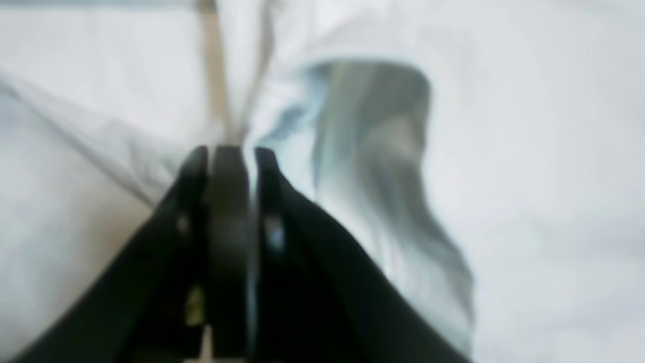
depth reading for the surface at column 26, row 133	18.8 cm.
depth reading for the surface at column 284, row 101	15.0 cm.
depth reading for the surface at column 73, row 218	18.6 cm.
